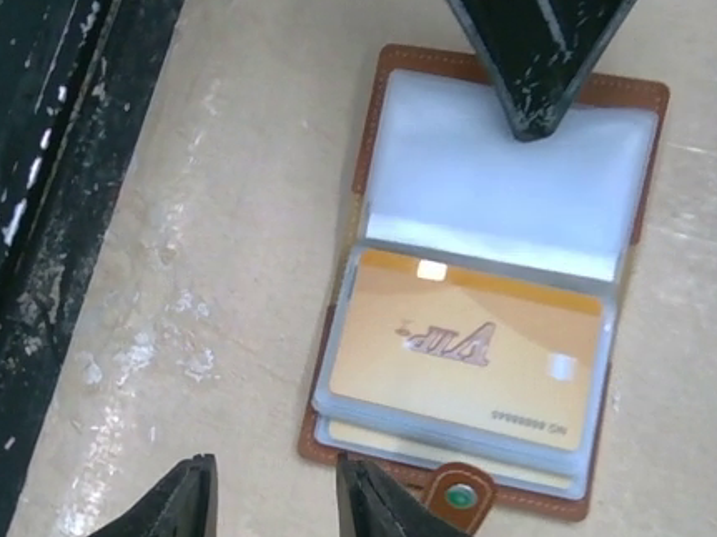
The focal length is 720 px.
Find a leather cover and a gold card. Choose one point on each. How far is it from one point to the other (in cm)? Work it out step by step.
Leather cover: pixel (609, 92), depth ≈ 25.3 cm
Gold card: pixel (468, 344), depth ≈ 25.1 cm
Difference across the image ≈ 10.3 cm
Depth difference = 25.3 - 25.1 = 0.2 cm
Distance = sqrt(difference across the image^2 + depth difference^2) = sqrt(10.3^2 + 0.2^2) = 10.3 cm
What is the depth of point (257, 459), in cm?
26.8
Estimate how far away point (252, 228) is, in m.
0.28
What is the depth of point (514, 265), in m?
0.26
